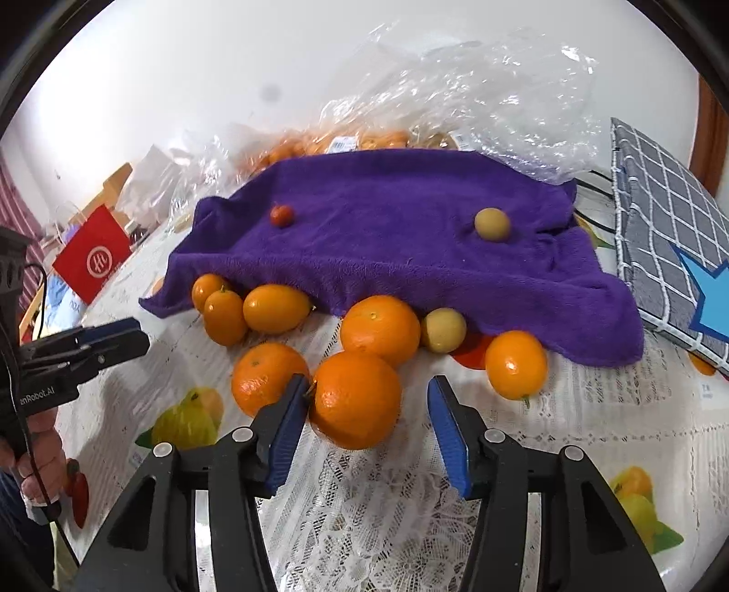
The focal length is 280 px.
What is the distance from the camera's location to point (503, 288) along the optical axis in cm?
12.5

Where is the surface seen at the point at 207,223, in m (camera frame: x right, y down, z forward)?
(-0.162, -0.086, 0.238)

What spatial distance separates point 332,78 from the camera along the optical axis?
35.0cm

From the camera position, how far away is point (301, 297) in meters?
0.165

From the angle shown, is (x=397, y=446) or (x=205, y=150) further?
(x=205, y=150)

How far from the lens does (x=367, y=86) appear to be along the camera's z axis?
33.4 cm

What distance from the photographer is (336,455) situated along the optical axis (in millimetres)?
118

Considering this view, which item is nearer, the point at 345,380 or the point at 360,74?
the point at 345,380

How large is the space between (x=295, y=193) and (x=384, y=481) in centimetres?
30.5

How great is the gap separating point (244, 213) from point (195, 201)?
0.558 ft

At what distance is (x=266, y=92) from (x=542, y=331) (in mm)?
576

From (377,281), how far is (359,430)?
7.9cm

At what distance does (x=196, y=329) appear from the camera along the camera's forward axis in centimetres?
18.9

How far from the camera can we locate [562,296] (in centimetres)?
11.4

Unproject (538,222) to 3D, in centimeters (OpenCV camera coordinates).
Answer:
(13.0, -6.8, 18.1)

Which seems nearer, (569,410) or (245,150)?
(569,410)

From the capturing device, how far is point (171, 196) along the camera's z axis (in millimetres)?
477

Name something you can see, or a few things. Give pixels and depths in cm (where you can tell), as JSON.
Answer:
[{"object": "blue star", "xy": [712, 300]}, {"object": "small red fruit", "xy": [282, 216], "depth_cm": 24.6}, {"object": "purple towel", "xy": [401, 246], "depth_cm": 20.3}, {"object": "yellowish fruit", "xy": [444, 329], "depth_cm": 13.4}, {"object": "small yellow-green fruit", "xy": [491, 225], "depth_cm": 18.0}, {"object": "red paper bag", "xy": [92, 259]}]
